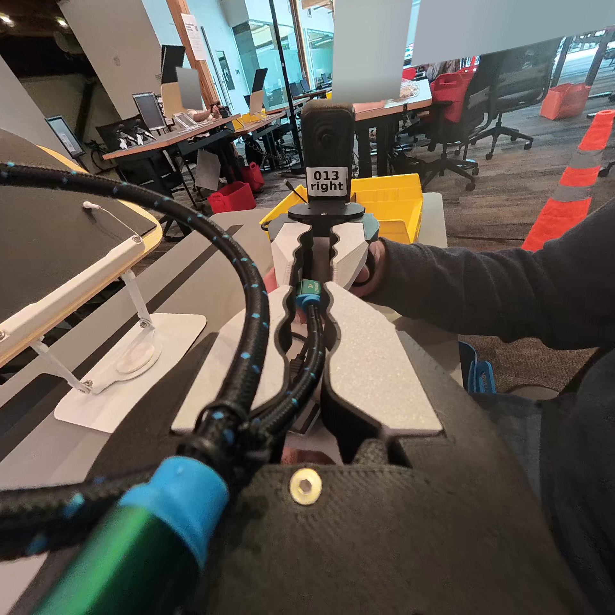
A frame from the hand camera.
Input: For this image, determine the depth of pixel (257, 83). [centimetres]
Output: 307.0 cm
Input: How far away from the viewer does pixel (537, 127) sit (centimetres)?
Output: 310.0 cm
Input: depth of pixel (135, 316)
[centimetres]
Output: 55.4 cm
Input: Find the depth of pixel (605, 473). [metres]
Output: 0.179 m
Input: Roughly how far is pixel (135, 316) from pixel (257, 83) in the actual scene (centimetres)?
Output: 368.4 cm
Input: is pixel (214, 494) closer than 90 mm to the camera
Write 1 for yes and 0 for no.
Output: 1
